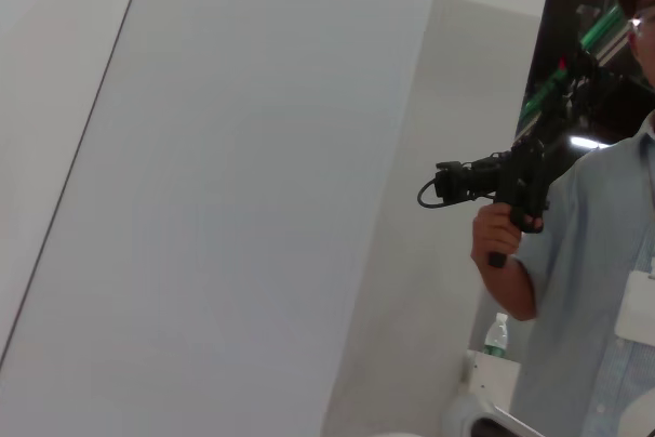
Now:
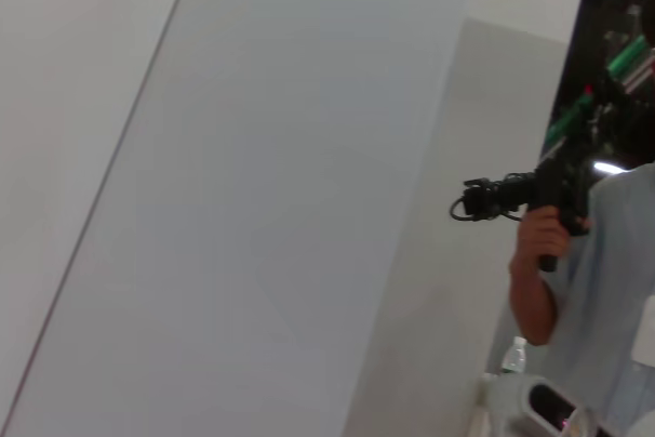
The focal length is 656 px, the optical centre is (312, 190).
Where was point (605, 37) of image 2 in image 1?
[578, 11]
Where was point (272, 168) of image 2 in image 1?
[246, 156]
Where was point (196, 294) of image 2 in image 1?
[172, 289]
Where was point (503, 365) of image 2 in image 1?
[486, 341]
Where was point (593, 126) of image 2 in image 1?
[568, 100]
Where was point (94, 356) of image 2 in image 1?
[69, 357]
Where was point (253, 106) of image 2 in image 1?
[223, 93]
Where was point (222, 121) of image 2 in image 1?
[191, 110]
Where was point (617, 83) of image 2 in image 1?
[590, 57]
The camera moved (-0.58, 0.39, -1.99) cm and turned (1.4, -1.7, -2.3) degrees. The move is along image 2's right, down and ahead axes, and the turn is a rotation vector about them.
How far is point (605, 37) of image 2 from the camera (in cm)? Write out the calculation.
Same point in image 1: (578, 11)
Lens distortion: small
Corrected for the turn = (578, 11) rotated by (-1.4, 1.7, 2.3) degrees = (606, 37)
Parallax in x = 606 - 605 = 1 px, too small to triangulate
Depth by eye ≈ 418.9 cm
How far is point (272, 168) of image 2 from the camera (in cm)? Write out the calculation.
Same point in image 1: (246, 156)
Lens distortion: small
Corrected for the turn = (246, 156) rotated by (-1.4, 1.7, 2.3) degrees = (267, 170)
Parallax in x = 267 - 272 = -5 px, too small to triangulate
Depth by eye ≈ 85.2 cm
